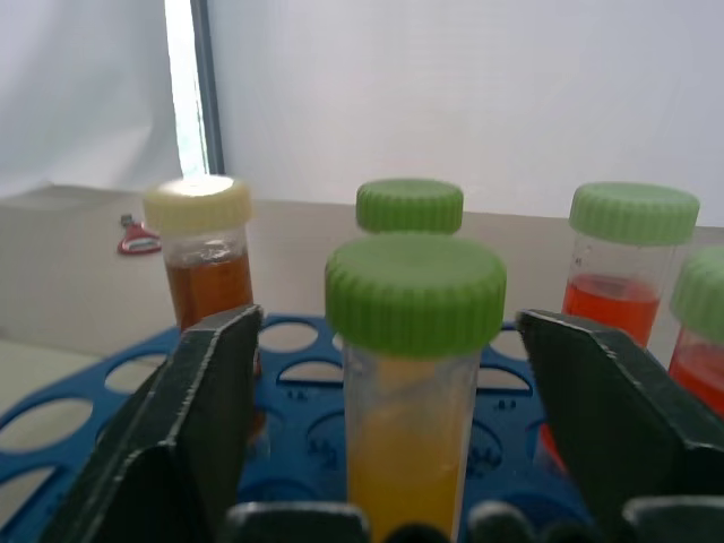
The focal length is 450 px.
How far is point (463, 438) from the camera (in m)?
0.10
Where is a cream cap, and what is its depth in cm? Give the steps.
Position in the image: (201, 204)
Endpoints: (144, 214), (249, 196)
Size in the image = sqrt((249 - 144)**2 + (214 - 196)**2) = 107 px
Physical size ~ 3.4 cm
Depth = focal length * physical size / size in the image = 450 * 3.4 / 107 = 14.3 cm
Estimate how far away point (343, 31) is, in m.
0.78
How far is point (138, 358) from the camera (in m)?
0.18
